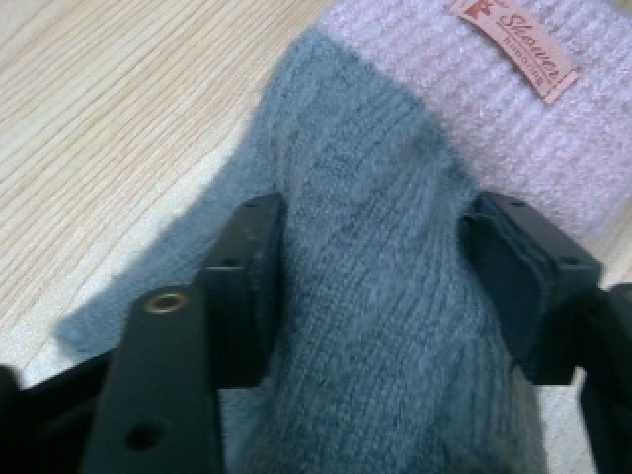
Input: Is it the surface at column 127, row 48 or the surface at column 208, row 212 that's farther from the camera?
Output: surface at column 127, row 48
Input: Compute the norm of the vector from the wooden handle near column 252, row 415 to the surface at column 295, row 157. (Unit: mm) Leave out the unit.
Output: can't see any wooden handle
Input: Need depth of the surface at column 234, row 226 from the camera. (Unit: mm) Leave out the unit.
Output: 89
Input: Estimate depth: the knitted woollen glove near column 368, row 297. (Unit: mm) Leave out the unit.
Output: 82
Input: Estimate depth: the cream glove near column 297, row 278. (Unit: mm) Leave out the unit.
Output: not visible
